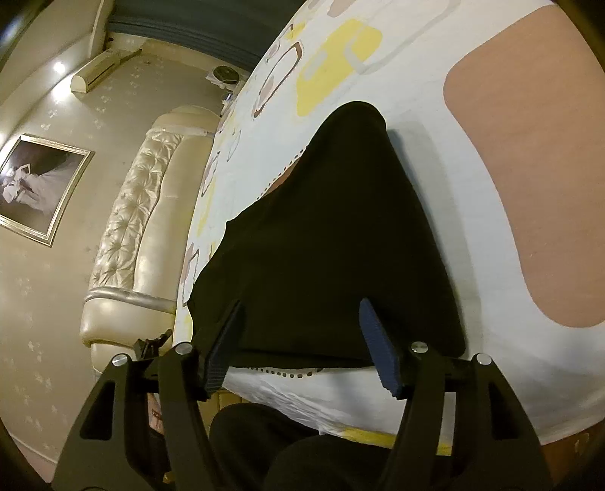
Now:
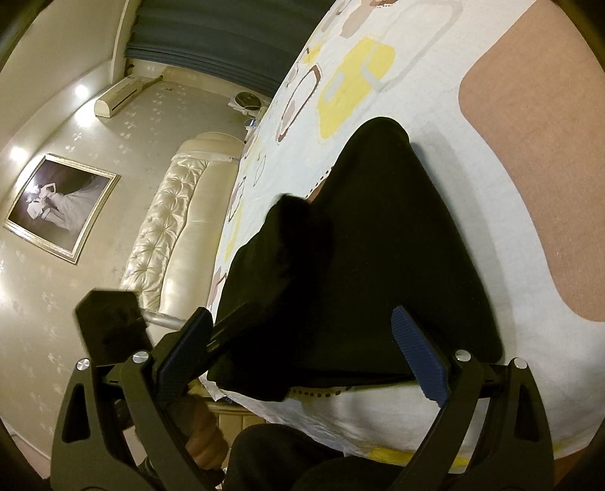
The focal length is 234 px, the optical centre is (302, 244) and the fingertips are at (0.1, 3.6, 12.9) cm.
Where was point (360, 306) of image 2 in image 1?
[329, 293]
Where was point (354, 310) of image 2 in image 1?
[322, 296]
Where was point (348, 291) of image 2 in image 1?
[317, 277]
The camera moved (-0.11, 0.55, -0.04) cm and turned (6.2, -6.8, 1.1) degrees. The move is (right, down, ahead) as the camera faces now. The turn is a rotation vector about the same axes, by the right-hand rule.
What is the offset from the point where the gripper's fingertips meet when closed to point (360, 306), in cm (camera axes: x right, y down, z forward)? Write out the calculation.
In image 1: (329, 293)
Lens distortion: too large to triangulate
Estimated depth ≈ 14.1 cm
Right of the camera ≈ 3.7 cm
Down from the camera ≈ 3.9 cm
Offset = (right, down, depth) - fingertips = (3.7, 3.9, 14.1) - (0.1, 3.6, 12.9) = (3.6, 0.3, 1.2) cm
Is that point where the fingertips would close? maybe
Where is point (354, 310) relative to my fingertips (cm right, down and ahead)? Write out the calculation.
In image 1: (322, 296)
Lens distortion: too large to triangulate
Estimated depth ≈ 14.4 cm
Right of the camera ≈ 3.3 cm
Down from the camera ≈ 4.2 cm
Offset = (right, down, depth) - fingertips = (3.3, 4.2, 14.4) - (0.1, 3.6, 12.9) = (3.2, 0.6, 1.5) cm
Is that point where the fingertips would close? maybe
